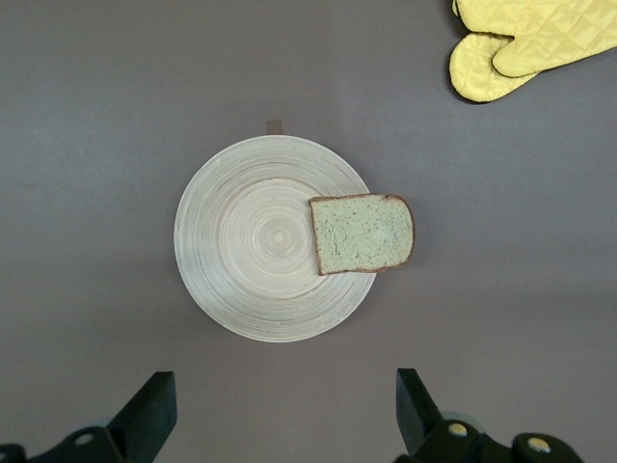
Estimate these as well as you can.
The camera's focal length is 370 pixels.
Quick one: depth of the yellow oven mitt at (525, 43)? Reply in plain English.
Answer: Depth: 519 mm.
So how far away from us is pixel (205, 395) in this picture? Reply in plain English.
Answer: 612 mm.
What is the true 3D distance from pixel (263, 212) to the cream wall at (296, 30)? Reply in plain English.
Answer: I'd need a view that shows the cream wall, and this one doesn't.
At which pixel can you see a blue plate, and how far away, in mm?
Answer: This image doesn't seem to have a blue plate in it.
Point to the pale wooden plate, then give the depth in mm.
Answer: (251, 251), 569 mm
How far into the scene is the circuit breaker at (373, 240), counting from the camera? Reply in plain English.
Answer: I don't see the circuit breaker anywhere in the frame.
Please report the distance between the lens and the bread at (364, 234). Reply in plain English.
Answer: Estimated at 526 mm.
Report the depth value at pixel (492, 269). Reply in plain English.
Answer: I'd estimate 582 mm.
